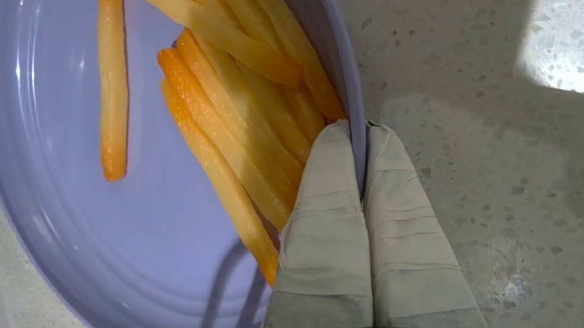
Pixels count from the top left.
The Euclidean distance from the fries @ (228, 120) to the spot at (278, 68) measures 3.0cm.
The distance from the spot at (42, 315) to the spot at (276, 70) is 28.0cm.
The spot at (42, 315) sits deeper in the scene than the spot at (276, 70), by 16.3cm.
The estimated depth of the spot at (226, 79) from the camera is 15.6cm.
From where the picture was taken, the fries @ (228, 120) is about 15.8cm away.
